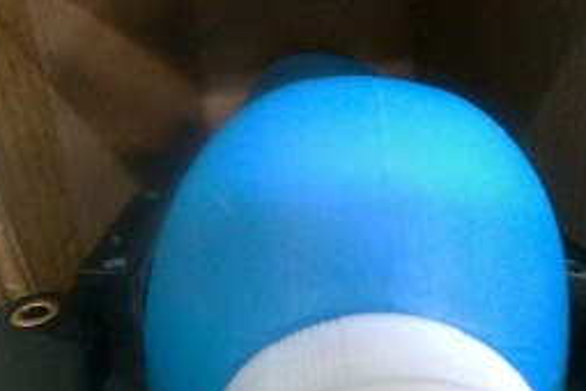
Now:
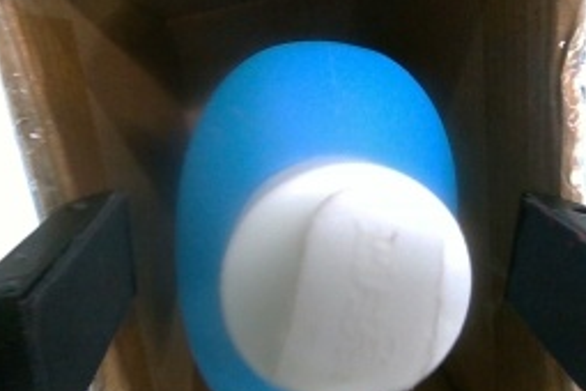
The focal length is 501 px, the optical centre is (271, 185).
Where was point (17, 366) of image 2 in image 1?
on the gripper
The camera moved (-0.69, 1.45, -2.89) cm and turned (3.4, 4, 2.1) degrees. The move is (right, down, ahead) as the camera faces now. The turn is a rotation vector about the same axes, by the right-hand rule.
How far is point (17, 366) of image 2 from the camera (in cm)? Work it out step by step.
Match in image 1: it moves with the camera, so can't triangulate
Estimated depth ≈ 6.2 cm
